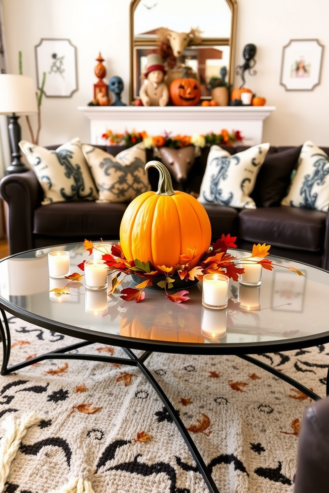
The breadth of the damask print pillow @ (x=61, y=171) is about 42 cm.
The actual length of the ceramic figurine of child @ (x=154, y=83) is close to 37 cm.
The ceramic figurine of child @ (x=154, y=83) and the sofa cushion @ (x=79, y=219) differ in depth, and the closer of them is the sofa cushion.
Going straight from the ceramic figurine of child @ (x=154, y=83) to the damask print pillow @ (x=61, y=171) covers 118 cm.
